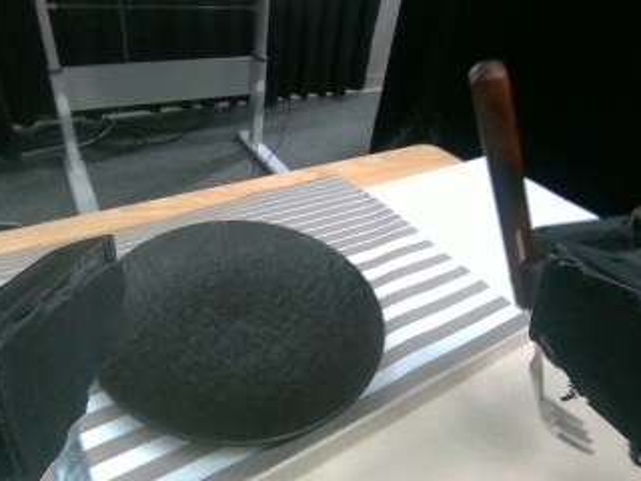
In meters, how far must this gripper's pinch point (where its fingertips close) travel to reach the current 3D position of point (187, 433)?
0.167

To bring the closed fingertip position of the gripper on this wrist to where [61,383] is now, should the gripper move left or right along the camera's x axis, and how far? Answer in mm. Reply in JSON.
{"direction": "left", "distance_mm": 43}

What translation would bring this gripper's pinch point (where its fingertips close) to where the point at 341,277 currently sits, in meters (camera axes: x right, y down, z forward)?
(0.016, 0.023, 0.244)

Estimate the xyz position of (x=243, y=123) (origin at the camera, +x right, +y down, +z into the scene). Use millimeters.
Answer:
(-386, -582, 2141)

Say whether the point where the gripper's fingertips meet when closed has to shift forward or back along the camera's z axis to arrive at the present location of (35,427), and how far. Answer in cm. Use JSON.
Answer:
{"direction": "back", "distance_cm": 5.3}

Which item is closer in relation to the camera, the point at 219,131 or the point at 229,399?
the point at 229,399

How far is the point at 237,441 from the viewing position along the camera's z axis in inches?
9.06

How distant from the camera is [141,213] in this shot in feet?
1.488

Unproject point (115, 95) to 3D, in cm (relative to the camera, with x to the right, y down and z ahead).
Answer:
(-73.9, -52.3, 150.9)

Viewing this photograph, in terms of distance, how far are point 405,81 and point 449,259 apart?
1225mm

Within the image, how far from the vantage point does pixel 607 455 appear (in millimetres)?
285

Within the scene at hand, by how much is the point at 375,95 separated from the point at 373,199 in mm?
2417

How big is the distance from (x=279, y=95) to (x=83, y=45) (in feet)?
3.452

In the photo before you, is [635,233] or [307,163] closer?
[635,233]

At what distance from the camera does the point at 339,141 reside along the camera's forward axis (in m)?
2.127

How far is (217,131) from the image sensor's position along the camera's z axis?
2.034 metres

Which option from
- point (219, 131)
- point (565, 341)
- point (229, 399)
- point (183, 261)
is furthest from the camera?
point (219, 131)

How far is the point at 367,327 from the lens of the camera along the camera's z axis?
316 millimetres

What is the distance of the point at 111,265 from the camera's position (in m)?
0.083

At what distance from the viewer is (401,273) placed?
401 mm

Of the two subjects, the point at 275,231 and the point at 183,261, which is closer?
the point at 183,261

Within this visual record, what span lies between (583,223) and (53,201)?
162.9cm

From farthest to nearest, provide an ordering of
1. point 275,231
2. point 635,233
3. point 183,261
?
1. point 275,231
2. point 183,261
3. point 635,233

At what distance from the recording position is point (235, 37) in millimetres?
2036

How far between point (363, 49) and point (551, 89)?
5.621 ft

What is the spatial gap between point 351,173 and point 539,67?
0.785 metres

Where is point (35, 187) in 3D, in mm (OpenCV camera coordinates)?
(-1026, -191, 1482)
